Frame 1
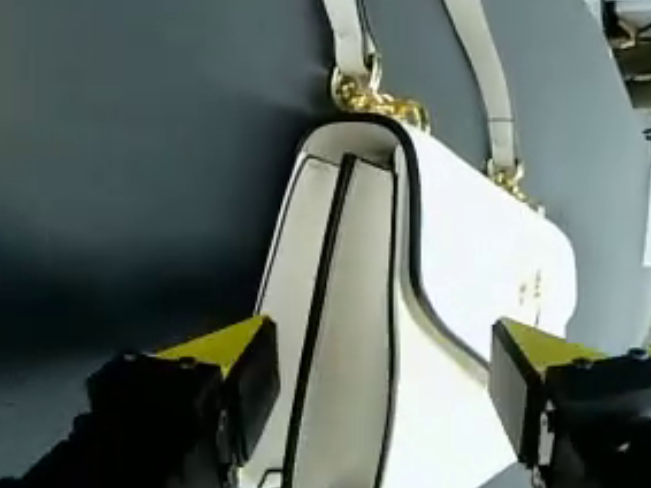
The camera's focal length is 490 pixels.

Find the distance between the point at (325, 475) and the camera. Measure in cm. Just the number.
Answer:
14.1
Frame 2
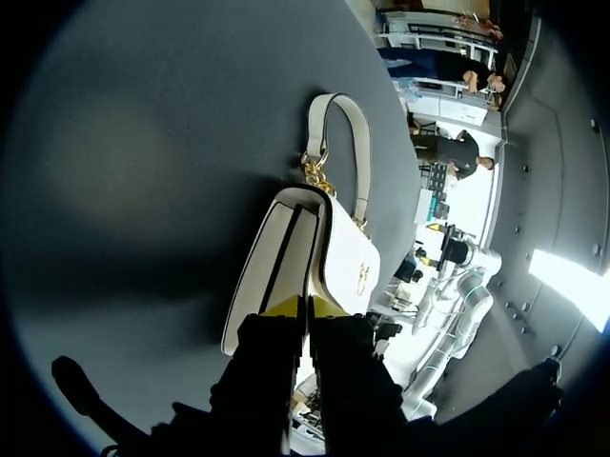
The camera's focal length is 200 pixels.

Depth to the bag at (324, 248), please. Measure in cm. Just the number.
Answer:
12.1
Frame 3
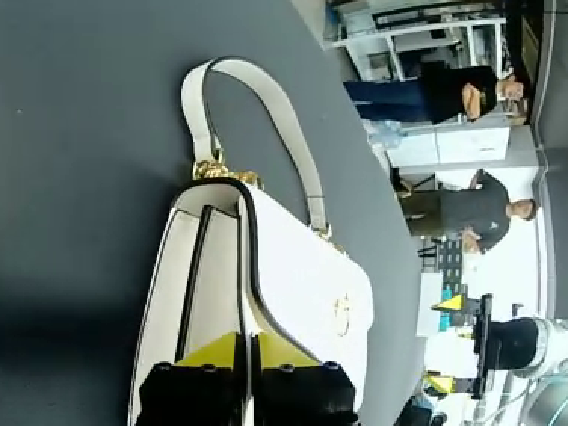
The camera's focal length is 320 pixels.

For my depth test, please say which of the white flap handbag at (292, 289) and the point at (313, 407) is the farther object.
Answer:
white flap handbag at (292, 289)
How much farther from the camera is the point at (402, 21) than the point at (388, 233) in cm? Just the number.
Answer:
214.2
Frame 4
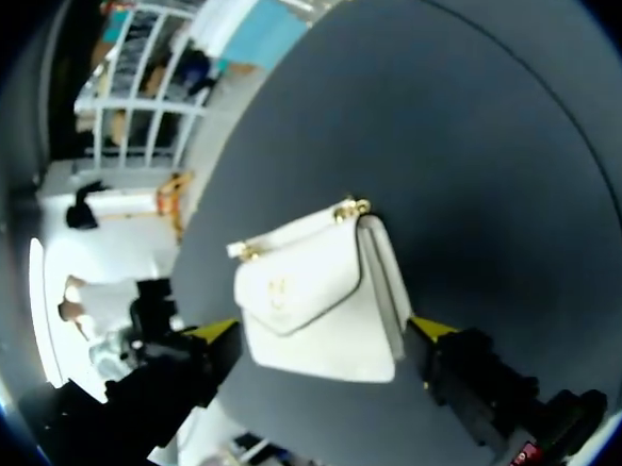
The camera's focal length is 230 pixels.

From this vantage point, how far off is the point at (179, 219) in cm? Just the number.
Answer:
303.5
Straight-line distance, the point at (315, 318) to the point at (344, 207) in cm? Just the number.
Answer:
10.0
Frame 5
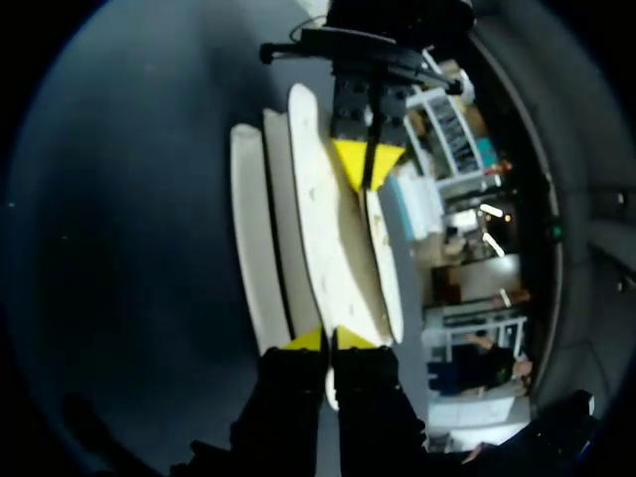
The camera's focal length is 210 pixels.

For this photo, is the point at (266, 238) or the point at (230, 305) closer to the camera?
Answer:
point at (230, 305)
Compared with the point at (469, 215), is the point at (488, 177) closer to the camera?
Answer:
Yes
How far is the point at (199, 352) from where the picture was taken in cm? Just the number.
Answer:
9.0
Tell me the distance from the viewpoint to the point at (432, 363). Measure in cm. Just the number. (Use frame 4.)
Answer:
6.8
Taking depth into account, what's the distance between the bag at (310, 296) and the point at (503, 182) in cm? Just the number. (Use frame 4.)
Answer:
18.2
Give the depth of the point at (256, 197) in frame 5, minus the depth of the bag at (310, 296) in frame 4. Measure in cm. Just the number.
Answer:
-4.0
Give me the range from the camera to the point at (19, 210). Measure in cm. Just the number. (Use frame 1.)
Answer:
10.4
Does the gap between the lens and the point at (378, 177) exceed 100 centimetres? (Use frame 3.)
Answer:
No
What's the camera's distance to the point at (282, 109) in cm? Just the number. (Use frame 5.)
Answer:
19.0
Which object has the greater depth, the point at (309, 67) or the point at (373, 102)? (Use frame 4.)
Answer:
point at (309, 67)
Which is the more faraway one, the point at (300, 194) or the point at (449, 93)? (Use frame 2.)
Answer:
point at (449, 93)
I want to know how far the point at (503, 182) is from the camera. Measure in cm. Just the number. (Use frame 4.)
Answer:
12.2
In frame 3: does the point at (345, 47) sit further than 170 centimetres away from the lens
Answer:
Yes
